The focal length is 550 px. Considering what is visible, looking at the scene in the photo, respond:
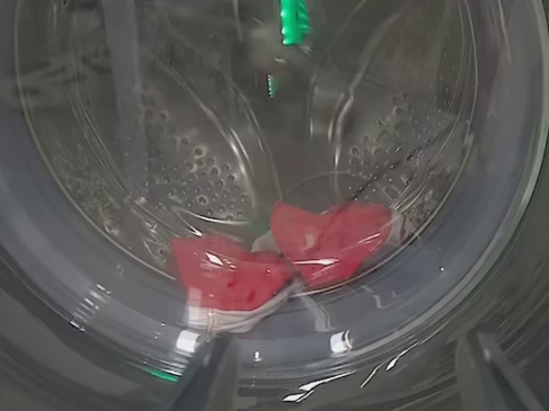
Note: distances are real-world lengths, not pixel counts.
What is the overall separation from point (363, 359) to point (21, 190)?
22.7cm

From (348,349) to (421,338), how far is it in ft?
0.158

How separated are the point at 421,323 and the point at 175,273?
170 millimetres

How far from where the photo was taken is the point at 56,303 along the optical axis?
339mm

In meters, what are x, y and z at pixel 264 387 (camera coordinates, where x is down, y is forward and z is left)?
(0.117, 0.347, 0.006)

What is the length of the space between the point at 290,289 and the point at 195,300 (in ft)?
0.212

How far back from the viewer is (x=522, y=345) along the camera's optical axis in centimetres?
29.6

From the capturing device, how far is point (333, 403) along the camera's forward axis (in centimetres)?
33.6

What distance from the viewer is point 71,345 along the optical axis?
1.076 ft

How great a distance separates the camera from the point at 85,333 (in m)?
0.336

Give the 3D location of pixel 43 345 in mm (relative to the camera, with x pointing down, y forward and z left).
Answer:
(80, 321, 129)

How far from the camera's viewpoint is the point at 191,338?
0.357 m

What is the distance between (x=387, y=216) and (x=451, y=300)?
0.075 meters

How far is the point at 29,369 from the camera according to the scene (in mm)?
318

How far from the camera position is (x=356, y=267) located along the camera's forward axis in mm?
382

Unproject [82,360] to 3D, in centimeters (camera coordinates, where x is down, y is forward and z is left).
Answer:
(9.1, 32.8, 11.0)

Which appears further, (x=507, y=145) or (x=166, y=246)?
(x=166, y=246)

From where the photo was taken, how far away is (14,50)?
0.324 meters

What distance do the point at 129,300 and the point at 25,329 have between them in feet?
0.208
